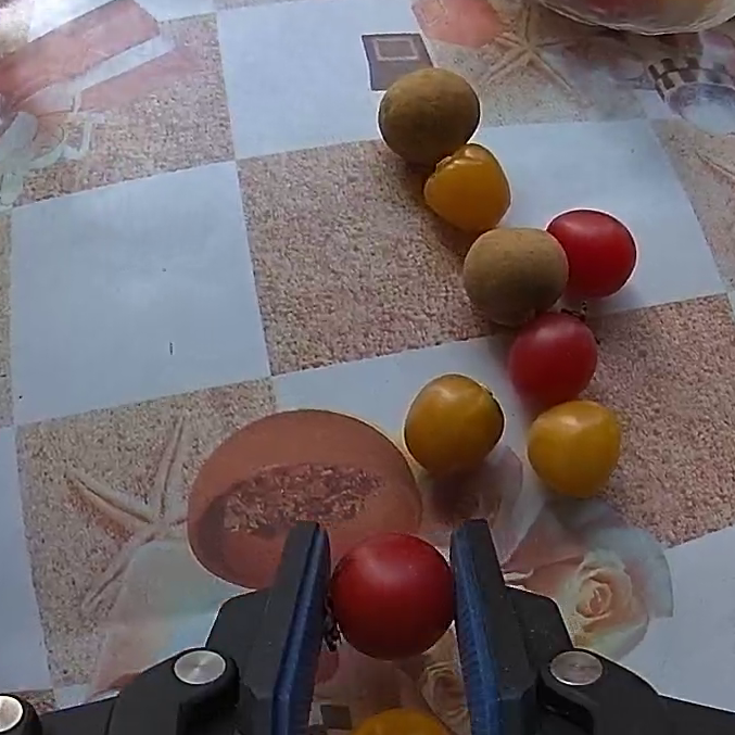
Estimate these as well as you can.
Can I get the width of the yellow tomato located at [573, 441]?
0.021 meters
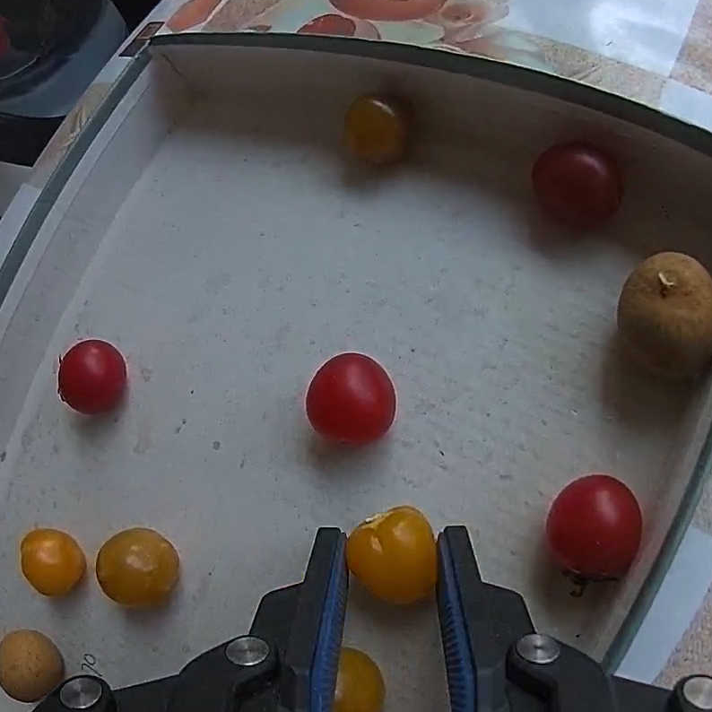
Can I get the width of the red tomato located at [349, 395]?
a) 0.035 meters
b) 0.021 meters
b
